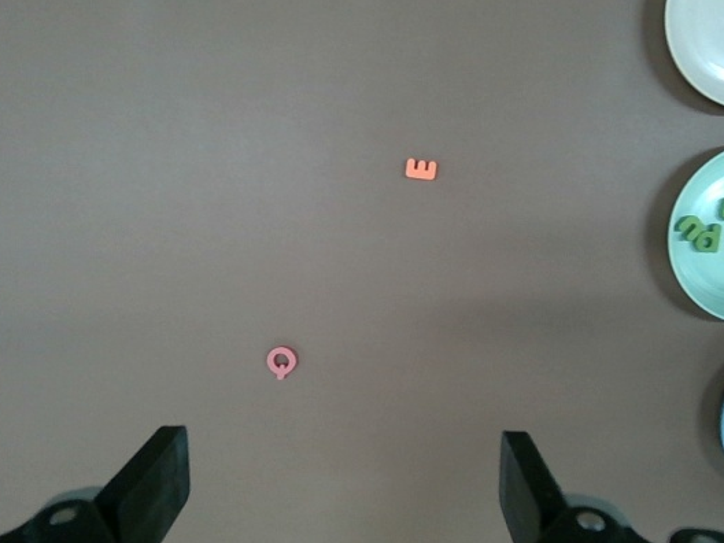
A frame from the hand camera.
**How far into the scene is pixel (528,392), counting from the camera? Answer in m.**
0.615

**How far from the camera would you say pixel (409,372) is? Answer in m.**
0.618

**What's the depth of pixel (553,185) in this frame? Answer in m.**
0.579

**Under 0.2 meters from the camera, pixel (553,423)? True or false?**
false

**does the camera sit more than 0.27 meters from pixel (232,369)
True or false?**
true

